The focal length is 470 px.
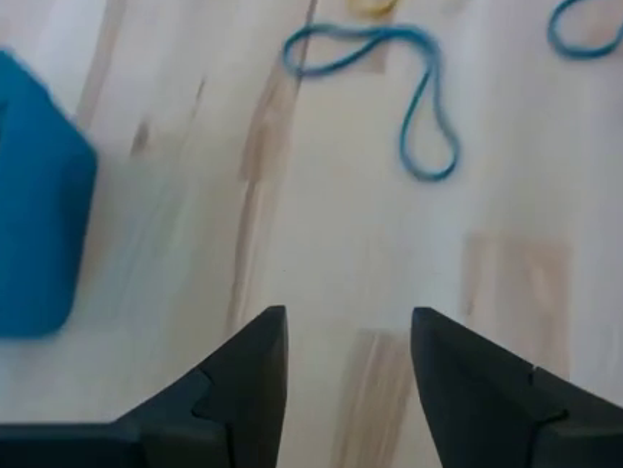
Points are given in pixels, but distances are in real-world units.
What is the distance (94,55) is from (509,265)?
25.9 cm

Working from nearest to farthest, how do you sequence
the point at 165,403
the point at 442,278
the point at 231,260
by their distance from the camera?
the point at 165,403 → the point at 442,278 → the point at 231,260

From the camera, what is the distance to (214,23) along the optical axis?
27.0 centimetres

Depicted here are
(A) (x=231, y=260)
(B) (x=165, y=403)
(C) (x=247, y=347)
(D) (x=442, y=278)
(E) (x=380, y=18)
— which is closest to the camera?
(B) (x=165, y=403)

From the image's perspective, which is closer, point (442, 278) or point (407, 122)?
point (442, 278)

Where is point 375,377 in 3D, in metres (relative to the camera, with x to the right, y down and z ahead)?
(0.027, 0.060, 0.194)

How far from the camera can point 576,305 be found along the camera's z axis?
0.19 meters

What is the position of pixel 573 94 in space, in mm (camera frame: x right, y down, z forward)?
(121, -64, 216)

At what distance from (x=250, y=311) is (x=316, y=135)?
3.64 inches

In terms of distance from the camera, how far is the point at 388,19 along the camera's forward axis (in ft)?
0.81

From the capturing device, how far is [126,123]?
0.853 feet

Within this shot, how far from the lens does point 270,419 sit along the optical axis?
0.08 meters

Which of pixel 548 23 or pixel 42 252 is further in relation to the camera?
pixel 548 23

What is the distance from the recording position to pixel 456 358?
0.261 feet

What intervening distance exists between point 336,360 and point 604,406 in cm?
14.3

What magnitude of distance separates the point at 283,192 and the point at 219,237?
38 millimetres

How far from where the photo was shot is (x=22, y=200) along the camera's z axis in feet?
0.65

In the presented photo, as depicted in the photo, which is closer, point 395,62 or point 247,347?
point 247,347

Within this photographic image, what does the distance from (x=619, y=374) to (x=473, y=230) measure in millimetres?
78

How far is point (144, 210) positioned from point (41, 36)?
15.1 cm

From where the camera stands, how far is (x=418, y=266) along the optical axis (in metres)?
0.20

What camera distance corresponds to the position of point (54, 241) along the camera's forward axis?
21.7 centimetres

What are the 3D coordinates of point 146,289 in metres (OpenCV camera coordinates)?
(-0.081, 0.027, 0.226)
